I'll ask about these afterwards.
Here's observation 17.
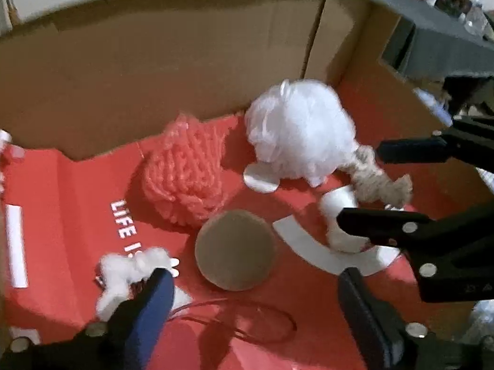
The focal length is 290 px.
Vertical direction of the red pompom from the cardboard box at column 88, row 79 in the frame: down
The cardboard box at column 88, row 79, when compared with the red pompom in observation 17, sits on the left.
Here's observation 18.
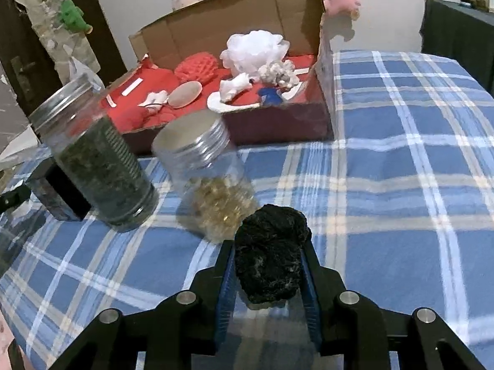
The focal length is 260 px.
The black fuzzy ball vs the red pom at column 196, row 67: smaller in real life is the black fuzzy ball.
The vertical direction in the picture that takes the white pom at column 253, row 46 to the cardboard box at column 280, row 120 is down.
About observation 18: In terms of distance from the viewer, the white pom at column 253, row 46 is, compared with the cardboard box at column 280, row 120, farther.
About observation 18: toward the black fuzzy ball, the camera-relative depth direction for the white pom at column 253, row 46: closer
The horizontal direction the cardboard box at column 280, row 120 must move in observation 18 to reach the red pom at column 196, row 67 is left.
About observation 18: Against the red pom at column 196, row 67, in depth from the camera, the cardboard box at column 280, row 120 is closer.
